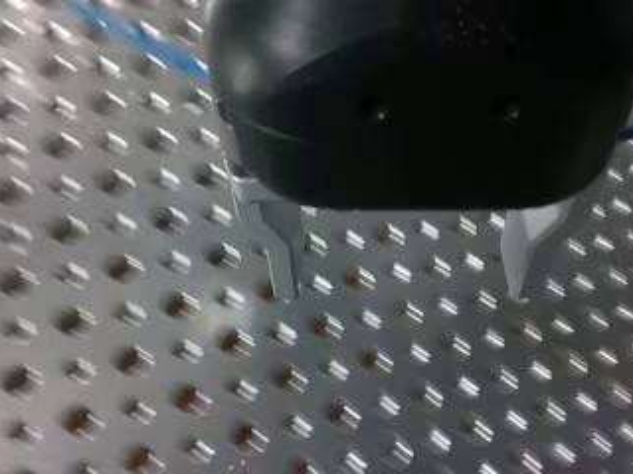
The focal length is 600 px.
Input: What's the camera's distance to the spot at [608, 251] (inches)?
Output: 8.8 inches
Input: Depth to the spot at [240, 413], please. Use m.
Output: 0.175 meters
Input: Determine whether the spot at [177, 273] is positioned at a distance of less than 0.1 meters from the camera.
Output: no
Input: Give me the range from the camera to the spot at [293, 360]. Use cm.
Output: 18.3 centimeters
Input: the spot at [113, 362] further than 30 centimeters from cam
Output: no
